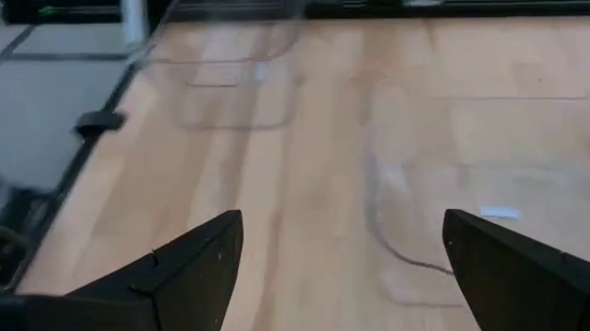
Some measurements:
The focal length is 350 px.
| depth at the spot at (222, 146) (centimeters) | 40.7 |
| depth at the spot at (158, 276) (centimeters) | 6.5 |
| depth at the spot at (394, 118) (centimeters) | 41.3 |
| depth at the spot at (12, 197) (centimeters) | 34.4 |
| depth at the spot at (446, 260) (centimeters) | 30.5 |
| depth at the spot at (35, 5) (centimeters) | 58.9 |
